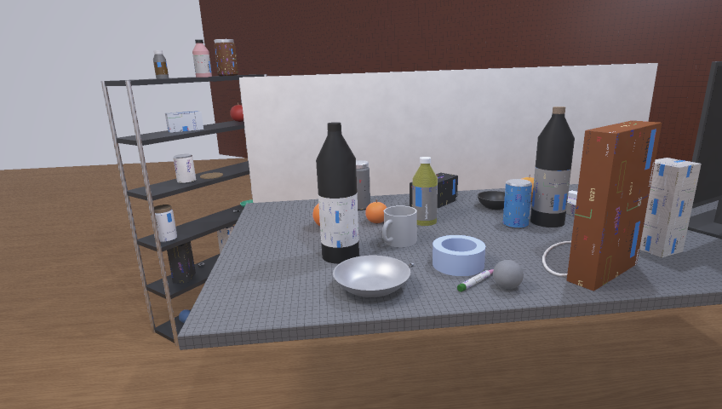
What distance is there between the ball @ (x=507, y=274) and the bottle @ (x=425, y=193), in millimetres? Roughly is fine. Just the number.
398

What distance is there between pixel (x=191, y=400) and pixel (x=394, y=90), in millimetres? Roughly is fine. Just the number.
1298

What distance is there between pixel (x=590, y=287) and pixel (x=562, y=196), in millimetres? Roughly is fine. Just the number.
357

What distance is there between pixel (x=577, y=325) and pixel (x=713, y=112), in millimetres? Roughly is fine. Just the number.
1167

Please report the distance between the lens and the bottle @ (x=425, y=193). Measure in millimetres. Roughly is fine. Just the number.
1174

How far is pixel (x=577, y=325) from where the picture was taken, in millimetres? Roughly is fine. Just the number.
1838

From this vantage point, how far off is pixel (x=191, y=400), in millimetres? Roughly is fine. Just the number.
1486

